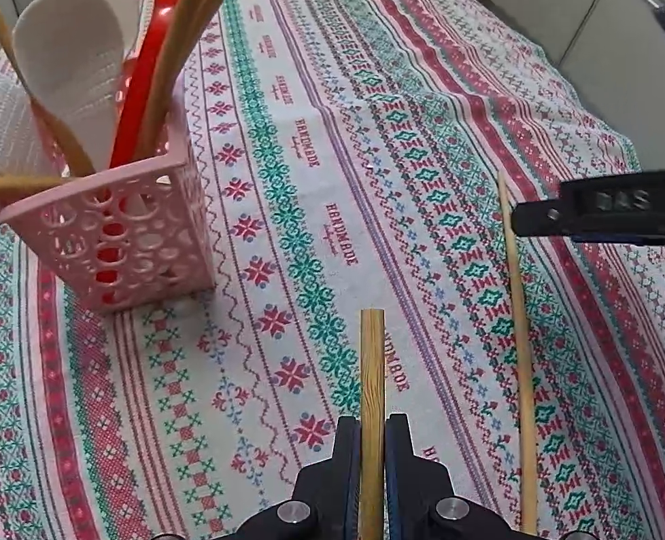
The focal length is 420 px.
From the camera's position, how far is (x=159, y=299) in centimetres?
20.5

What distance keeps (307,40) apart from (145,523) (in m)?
0.376

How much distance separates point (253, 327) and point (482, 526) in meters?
0.157

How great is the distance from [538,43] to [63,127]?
1082 millimetres

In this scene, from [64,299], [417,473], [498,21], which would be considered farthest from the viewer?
[498,21]

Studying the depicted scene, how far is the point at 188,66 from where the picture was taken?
0.312m

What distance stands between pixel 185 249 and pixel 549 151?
274 millimetres

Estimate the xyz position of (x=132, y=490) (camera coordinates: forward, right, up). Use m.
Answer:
(0.161, -0.097, -0.099)

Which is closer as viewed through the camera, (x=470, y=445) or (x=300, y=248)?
(x=470, y=445)

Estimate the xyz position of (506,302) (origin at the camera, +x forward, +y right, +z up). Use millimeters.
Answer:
(224, 99, -17)

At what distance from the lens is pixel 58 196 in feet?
0.379

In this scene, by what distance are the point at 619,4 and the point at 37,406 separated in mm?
1036

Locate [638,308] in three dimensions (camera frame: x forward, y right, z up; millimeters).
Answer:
(232, 211, -21)

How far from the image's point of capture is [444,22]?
0.380 meters

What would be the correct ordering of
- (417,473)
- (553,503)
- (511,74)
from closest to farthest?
(417,473) < (553,503) < (511,74)

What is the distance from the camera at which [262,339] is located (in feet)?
0.665

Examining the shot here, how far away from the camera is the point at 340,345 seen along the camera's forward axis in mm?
205

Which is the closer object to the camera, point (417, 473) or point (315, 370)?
point (417, 473)

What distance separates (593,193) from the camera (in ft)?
0.427

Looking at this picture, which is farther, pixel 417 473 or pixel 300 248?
pixel 300 248

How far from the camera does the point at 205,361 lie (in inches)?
7.67

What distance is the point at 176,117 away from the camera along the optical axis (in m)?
0.131
